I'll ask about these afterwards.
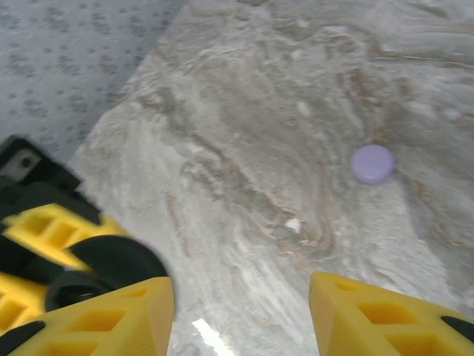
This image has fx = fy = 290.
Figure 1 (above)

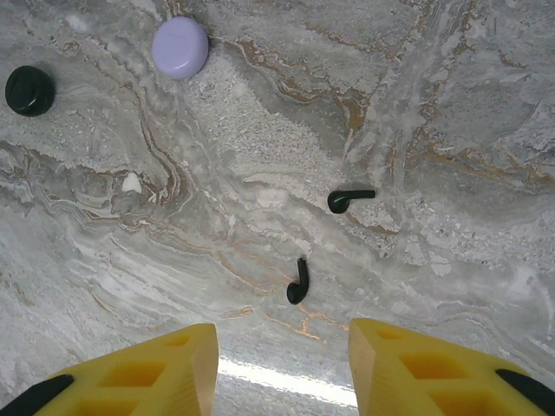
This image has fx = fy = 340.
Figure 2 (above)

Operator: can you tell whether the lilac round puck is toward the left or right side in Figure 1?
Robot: right
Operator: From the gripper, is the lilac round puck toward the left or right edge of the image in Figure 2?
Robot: left
